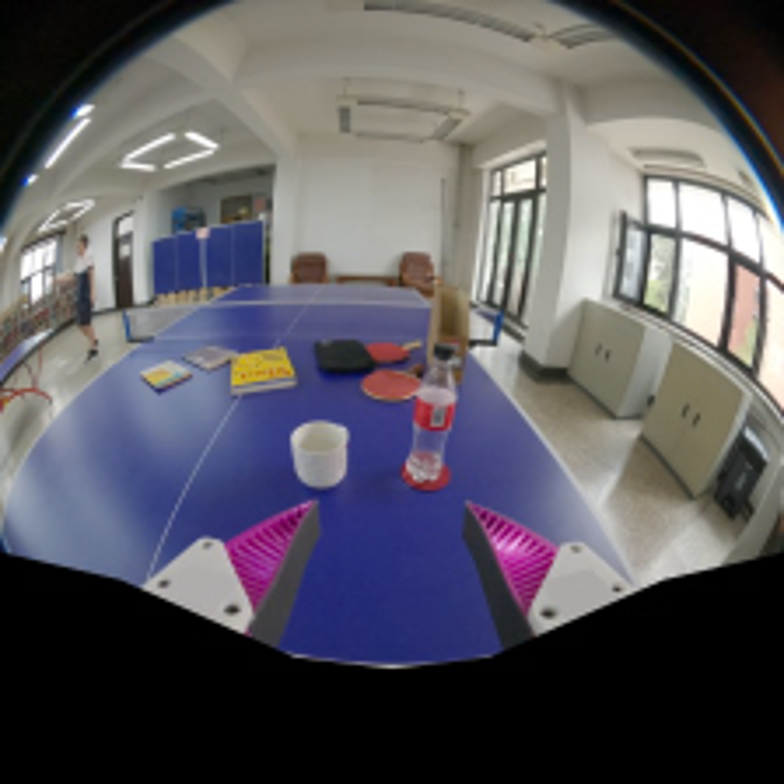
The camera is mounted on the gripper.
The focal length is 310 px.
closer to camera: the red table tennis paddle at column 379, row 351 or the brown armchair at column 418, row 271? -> red table tennis paddle
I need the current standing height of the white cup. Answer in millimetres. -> 87
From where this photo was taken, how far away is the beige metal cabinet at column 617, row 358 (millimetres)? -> 2246
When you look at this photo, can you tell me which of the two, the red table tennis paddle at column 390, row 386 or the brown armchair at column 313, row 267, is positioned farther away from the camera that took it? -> brown armchair
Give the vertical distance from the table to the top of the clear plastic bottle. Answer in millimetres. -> 233
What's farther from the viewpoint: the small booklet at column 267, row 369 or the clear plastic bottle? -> small booklet
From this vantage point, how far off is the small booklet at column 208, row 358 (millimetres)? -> 939
